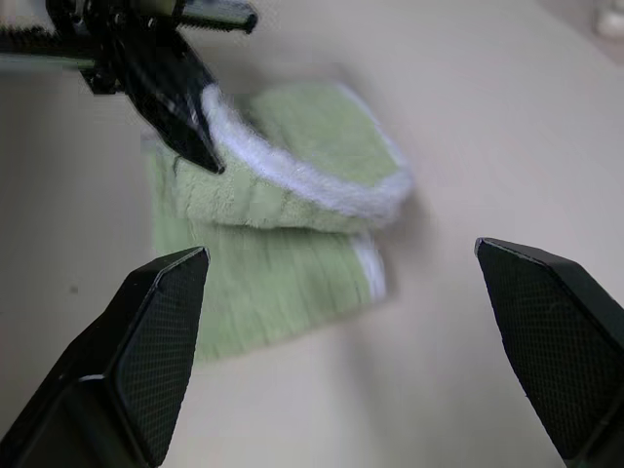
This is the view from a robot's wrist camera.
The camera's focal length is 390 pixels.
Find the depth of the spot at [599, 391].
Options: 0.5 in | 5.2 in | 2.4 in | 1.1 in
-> 2.4 in
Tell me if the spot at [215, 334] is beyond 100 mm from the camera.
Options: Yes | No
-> Yes
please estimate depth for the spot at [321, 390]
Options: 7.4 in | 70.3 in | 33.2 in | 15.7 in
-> 7.4 in
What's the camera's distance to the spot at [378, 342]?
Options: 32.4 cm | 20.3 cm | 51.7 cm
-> 20.3 cm
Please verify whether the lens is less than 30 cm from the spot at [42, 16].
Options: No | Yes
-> Yes
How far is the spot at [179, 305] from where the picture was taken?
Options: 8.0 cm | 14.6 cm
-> 8.0 cm
